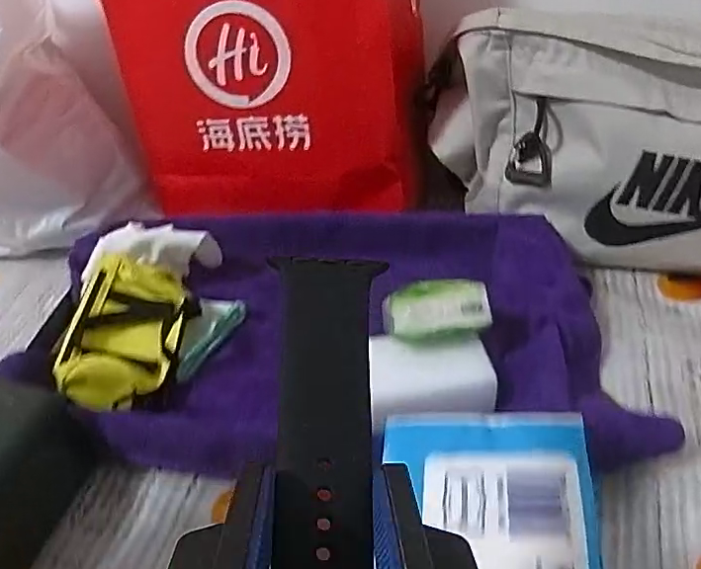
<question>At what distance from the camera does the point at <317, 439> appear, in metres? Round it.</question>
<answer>0.12m</answer>
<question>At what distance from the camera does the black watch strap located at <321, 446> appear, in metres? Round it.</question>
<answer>0.12m</answer>
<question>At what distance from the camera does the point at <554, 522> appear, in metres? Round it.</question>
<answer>0.21m</answer>
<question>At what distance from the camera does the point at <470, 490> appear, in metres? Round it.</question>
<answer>0.23m</answer>
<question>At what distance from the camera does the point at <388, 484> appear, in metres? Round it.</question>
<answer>0.11m</answer>
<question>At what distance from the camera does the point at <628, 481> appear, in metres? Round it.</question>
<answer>0.28m</answer>
